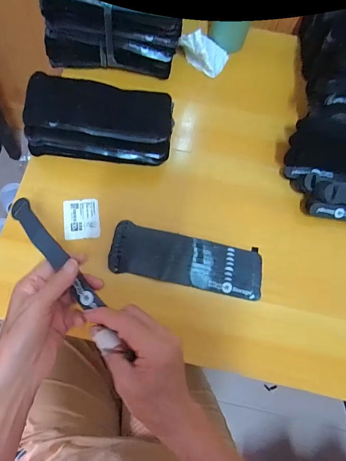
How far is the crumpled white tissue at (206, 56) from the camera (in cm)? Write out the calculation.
Endpoints: (181, 35), (222, 70)
Physical size ≈ 8.9 cm
Size in pixels = √((222 - 181)² + (70 - 35)²) = 54 px
Focal length ≈ 320 px
Distance from the camera = focal length × physical size / size in pixels = 320 × 8.9 / 54 = 52.7 cm
